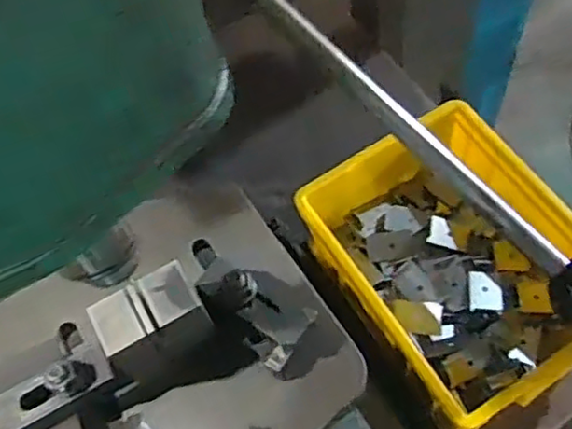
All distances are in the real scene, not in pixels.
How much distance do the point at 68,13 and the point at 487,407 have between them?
0.614m

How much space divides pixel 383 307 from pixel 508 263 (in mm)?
211

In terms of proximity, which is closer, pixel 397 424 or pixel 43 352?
pixel 43 352

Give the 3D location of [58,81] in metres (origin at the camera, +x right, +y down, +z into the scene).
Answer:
(-0.057, -0.033, 0.166)

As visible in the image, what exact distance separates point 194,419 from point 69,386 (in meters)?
0.101

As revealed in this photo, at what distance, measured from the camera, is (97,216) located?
20.7cm

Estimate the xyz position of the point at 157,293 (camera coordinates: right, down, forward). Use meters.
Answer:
(-0.089, 0.055, 0.460)

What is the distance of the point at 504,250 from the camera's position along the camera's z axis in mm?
812

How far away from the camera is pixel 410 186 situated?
846 millimetres

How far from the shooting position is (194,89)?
216mm

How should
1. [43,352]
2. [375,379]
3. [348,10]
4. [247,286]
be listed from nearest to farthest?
[247,286]
[43,352]
[375,379]
[348,10]

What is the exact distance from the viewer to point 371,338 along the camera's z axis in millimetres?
792

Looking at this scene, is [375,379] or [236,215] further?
[375,379]

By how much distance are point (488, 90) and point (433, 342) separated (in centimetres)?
78.2

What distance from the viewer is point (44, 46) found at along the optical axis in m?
0.160

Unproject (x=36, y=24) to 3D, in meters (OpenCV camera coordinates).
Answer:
(-0.058, -0.045, 0.156)

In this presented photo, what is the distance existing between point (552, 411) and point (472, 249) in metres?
0.210

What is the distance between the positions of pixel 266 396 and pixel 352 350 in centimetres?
7.8

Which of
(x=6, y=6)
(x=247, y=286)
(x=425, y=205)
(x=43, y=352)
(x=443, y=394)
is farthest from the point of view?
(x=425, y=205)

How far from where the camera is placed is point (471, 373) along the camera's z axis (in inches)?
27.26

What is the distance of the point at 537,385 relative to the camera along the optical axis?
664mm

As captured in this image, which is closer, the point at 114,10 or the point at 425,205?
the point at 114,10

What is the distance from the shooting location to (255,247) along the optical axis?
1.887 feet
